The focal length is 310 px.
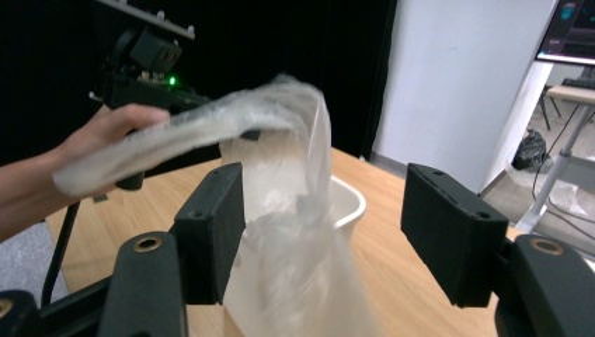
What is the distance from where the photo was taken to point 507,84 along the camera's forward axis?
152.7cm

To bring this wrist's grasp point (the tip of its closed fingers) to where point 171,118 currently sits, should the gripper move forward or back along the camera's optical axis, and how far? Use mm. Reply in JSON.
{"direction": "forward", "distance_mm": 144}

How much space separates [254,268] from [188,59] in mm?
1142

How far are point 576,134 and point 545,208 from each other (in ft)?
1.60

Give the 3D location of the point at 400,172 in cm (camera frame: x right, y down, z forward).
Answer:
(69.9, 1.9, 203.3)

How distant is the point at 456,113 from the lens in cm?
171.3

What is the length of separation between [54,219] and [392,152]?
1.89 m

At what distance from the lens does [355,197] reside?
0.29m

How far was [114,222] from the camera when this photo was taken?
469 mm

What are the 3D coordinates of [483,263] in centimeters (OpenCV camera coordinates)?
(4.3, 2.2, 7.0)

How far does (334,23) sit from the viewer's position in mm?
1531

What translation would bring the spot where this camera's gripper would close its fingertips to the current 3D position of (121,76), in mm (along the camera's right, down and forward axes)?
(-152, -84, 136)

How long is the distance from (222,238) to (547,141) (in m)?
3.23

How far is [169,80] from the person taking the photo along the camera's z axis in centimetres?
28.8

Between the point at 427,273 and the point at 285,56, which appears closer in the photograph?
the point at 427,273

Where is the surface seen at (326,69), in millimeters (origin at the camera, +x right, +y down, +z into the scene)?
(163, -536, 1638)

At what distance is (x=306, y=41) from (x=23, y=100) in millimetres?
1143

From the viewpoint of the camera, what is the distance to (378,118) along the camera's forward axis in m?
1.96

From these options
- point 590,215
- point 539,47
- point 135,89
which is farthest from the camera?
point 590,215

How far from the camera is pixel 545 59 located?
1452 millimetres

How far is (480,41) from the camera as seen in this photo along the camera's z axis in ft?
5.00

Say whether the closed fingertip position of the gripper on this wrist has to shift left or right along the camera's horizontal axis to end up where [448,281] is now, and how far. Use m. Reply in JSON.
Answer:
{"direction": "right", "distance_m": 0.030}

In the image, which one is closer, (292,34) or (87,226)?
(87,226)

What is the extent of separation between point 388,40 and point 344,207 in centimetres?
159.2

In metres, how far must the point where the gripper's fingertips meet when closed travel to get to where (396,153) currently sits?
2.03

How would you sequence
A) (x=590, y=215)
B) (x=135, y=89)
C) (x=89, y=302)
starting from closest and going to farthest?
(x=89, y=302), (x=135, y=89), (x=590, y=215)

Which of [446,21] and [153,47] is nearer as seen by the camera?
[153,47]
